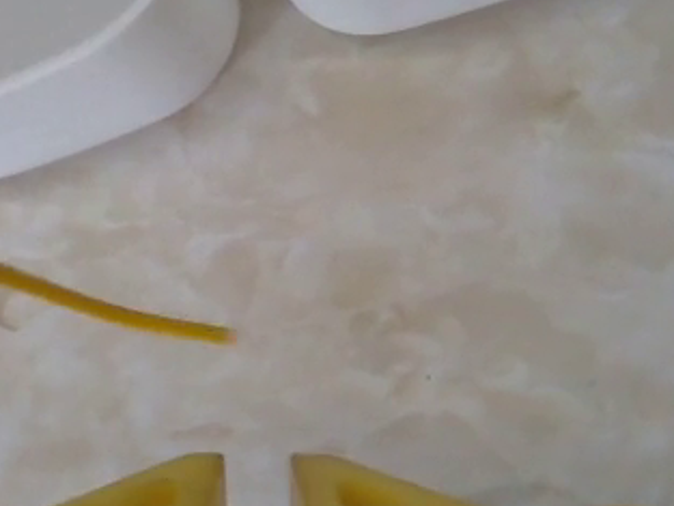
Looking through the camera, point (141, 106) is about 29.5 centimeters away.
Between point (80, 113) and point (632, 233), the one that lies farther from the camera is point (80, 113).
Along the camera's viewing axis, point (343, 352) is 26.1 centimeters out.
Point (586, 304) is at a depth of 24.4 centimeters.
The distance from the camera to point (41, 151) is 30.6 centimeters.
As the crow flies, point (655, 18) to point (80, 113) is 19.1 centimeters.
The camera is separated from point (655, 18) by 26.8 centimeters.
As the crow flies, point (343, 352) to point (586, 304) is 7.1 centimeters.
